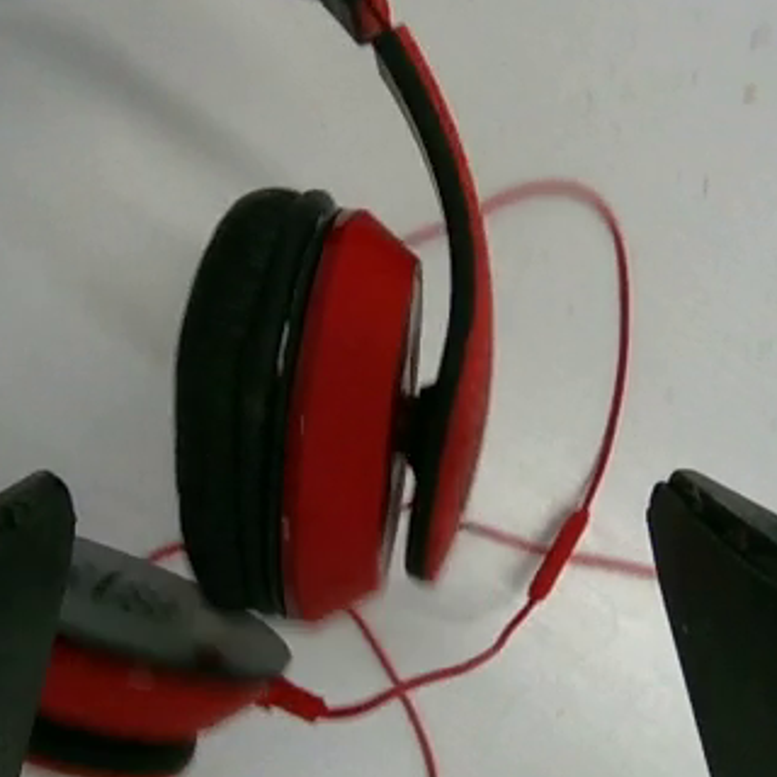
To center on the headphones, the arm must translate left.
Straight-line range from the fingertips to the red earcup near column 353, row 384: 3.7 cm.
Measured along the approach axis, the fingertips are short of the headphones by 2.6 cm.
